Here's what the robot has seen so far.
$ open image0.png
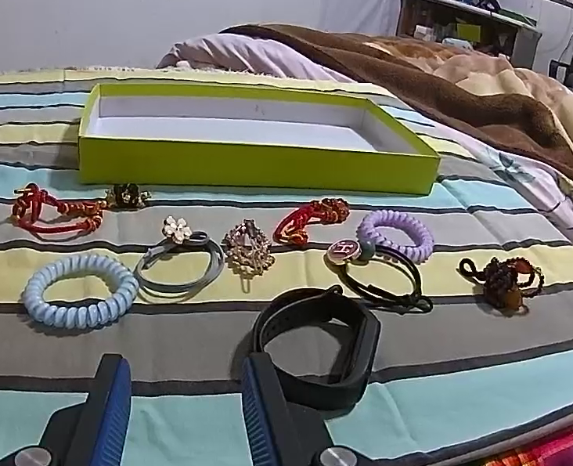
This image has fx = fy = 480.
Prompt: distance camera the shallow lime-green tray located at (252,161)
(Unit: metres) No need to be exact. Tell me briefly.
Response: Approximately 0.33 m.

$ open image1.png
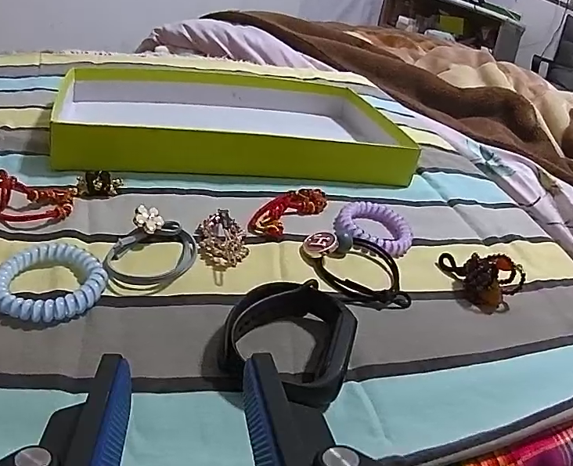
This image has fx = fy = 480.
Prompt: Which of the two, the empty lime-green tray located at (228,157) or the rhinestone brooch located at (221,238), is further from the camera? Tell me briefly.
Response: That would be the empty lime-green tray.

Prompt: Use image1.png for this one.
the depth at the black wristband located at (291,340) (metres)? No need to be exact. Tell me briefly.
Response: 0.21 m or so.

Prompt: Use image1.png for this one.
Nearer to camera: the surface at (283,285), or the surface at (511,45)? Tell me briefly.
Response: The surface at (283,285) is nearer the lens.

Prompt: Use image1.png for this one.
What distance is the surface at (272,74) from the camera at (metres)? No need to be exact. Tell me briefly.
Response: Estimated at 0.60 m.

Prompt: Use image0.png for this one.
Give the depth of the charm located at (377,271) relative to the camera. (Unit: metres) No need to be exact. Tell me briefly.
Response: That's 0.28 m.

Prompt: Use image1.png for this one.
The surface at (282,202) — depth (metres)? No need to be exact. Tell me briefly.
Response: About 0.31 m from the camera.

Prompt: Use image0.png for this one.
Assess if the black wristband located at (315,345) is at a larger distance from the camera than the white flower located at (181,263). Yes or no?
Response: No.

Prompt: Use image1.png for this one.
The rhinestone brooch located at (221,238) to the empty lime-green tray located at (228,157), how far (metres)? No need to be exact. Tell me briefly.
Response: 0.08 m or so.

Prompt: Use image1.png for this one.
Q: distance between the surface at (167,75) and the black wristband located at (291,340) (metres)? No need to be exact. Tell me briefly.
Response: About 0.31 m, straight-line.

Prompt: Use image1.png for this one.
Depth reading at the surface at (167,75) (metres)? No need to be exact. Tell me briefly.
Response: About 0.42 m from the camera.

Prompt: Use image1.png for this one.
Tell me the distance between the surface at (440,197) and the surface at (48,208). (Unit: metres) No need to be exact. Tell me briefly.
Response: About 0.30 m.

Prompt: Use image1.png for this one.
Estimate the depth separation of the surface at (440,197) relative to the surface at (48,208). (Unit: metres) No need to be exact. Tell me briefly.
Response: It's 0.13 m deeper.

